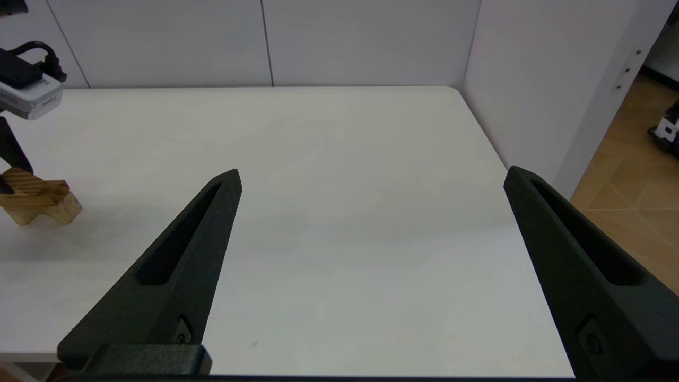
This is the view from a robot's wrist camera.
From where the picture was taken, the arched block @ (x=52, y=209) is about 36.7cm away.
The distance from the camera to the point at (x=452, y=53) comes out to 62.8cm.
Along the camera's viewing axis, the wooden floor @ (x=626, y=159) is 193.3cm out.
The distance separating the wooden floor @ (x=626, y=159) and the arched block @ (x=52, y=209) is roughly 249.8cm.
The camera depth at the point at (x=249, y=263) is 33.7cm.
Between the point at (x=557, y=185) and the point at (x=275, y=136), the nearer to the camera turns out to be the point at (x=557, y=185).
